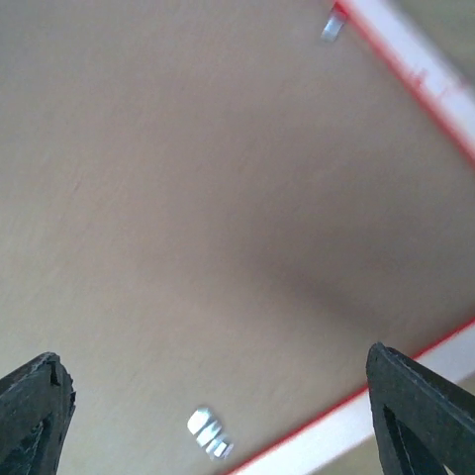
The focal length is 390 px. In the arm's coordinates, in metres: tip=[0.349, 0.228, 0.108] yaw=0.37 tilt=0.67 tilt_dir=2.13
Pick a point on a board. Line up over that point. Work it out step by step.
Board: pixel (154, 198)
Spot straight below the gripper: (245, 346)
Offset right in the image ~ -0.044 m
Offset up in the image ~ 0.072 m
Image right, in the arm's axes = (cos(yaw), sin(yaw)) = (cos(0.37), sin(0.37)) = (0.932, 0.362)
Image up, in the arm's axes = (-sin(yaw), cos(yaw)) = (-0.362, 0.932)
Move = offset right * image right + offset up * image up = -0.044 * (0.932, 0.362) + 0.072 * (-0.362, 0.932) = (-0.067, 0.051) m
New position = tip + move = (0.349, 0.228) + (-0.067, 0.051) = (0.282, 0.279) m
Distance to move = sqrt((-0.067)**2 + 0.051**2) = 0.084 m
Lined up before the move (within 0.02 m)? 0.084 >= 0.02, so no
